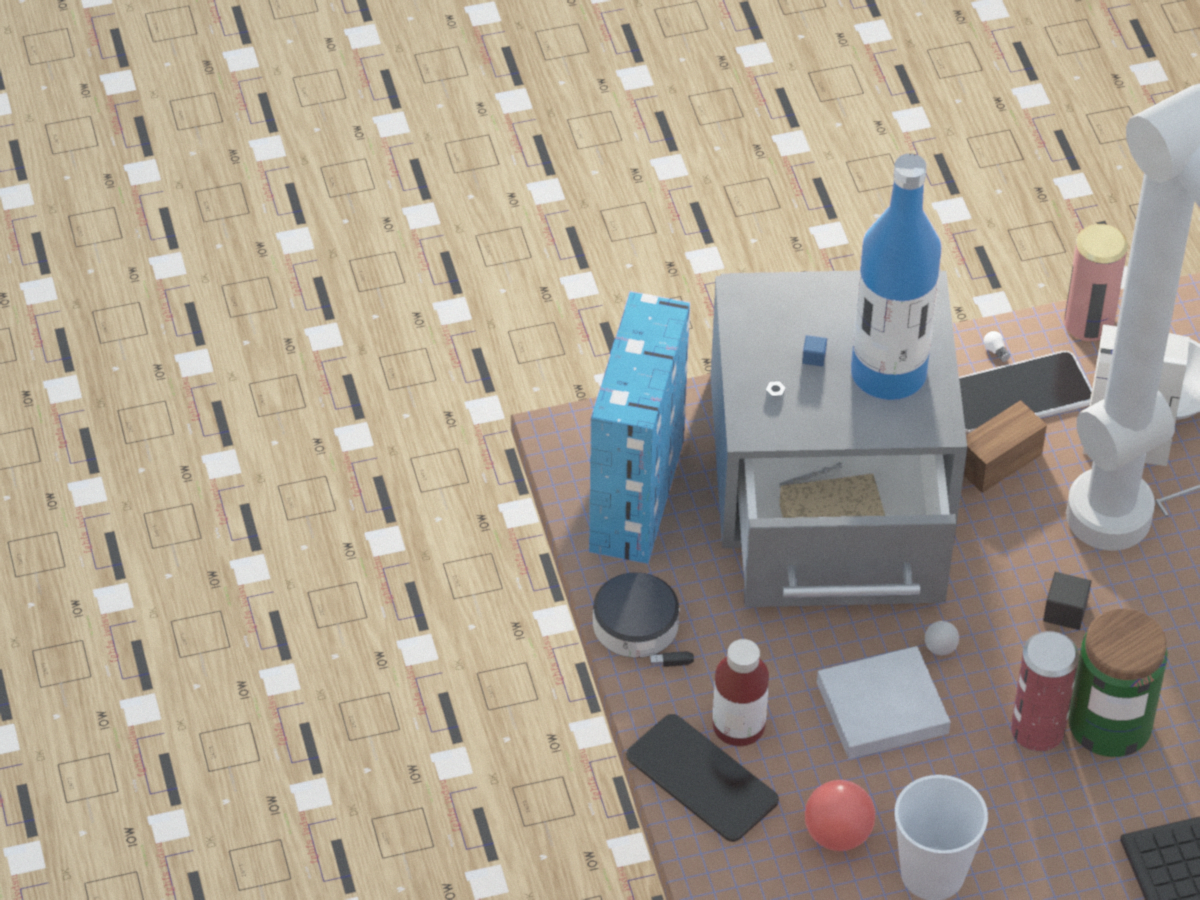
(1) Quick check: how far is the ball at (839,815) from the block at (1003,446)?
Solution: about 49 centimetres
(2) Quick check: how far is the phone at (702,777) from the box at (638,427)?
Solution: about 34 centimetres
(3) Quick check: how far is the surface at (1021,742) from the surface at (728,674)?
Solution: about 30 centimetres
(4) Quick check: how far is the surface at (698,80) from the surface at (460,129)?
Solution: about 33 centimetres
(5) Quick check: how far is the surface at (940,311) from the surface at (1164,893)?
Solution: about 64 centimetres
